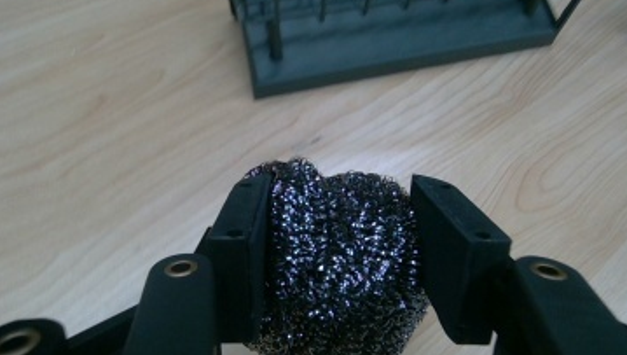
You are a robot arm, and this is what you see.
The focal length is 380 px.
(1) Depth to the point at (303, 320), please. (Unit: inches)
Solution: Roughly 3.4 inches.
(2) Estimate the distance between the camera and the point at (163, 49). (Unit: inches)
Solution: Roughly 10.9 inches.
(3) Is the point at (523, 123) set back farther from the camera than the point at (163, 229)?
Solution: Yes.
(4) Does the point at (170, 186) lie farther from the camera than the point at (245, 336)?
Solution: Yes.
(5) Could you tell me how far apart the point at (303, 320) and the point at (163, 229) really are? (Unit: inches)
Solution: Roughly 5.5 inches.
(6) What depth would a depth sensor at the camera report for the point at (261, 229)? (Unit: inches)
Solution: Roughly 3.4 inches.
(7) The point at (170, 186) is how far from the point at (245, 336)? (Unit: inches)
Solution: Roughly 6.1 inches.
